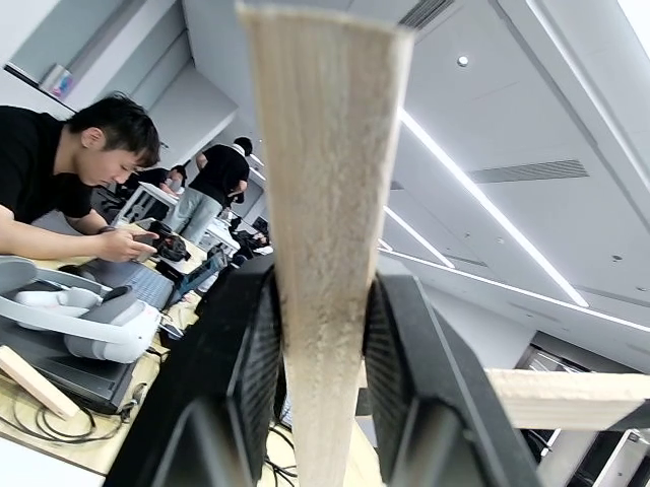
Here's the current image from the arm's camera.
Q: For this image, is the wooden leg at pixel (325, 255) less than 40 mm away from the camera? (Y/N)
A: N
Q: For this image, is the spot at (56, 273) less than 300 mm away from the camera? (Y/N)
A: N
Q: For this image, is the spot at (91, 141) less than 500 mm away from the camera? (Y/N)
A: N
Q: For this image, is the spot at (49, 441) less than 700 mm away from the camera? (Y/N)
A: Y
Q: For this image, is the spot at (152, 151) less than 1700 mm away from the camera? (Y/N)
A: Y
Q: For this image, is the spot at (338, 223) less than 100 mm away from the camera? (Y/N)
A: Y
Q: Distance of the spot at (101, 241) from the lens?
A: Approximately 877 mm
